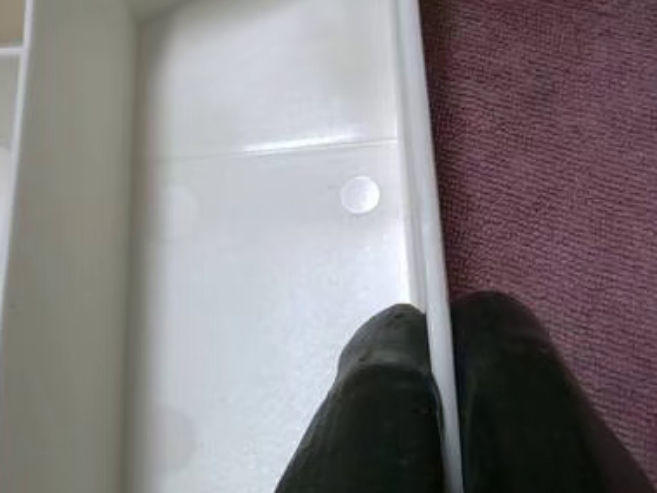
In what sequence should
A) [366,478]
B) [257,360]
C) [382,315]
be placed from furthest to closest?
[257,360], [382,315], [366,478]

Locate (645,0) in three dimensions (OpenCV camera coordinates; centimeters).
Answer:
(6.4, -4.9, 14.1)

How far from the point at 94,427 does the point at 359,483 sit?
3.30 inches

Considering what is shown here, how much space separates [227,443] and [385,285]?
4.1 centimetres

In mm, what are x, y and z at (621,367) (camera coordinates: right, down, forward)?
(51, 21, 119)

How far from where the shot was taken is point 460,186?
137 mm

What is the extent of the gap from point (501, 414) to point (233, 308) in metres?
0.085

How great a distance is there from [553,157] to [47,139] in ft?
0.313

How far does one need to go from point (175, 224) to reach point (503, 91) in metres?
0.073

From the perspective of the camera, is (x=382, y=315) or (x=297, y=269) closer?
(x=382, y=315)

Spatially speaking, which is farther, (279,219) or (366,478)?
(279,219)

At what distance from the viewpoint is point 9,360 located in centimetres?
11.1

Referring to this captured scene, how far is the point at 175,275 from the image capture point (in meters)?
0.147

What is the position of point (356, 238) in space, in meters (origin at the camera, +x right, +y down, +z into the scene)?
(0.006, -0.001, 0.140)

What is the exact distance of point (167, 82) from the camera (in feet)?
0.543

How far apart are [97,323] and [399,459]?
92 mm

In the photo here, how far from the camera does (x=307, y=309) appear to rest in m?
0.137

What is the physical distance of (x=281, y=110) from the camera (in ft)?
0.514

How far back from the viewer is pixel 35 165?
0.431 feet

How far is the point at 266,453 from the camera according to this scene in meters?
0.128

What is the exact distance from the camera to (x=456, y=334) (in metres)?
0.082

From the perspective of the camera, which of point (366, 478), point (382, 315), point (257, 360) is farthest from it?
point (257, 360)
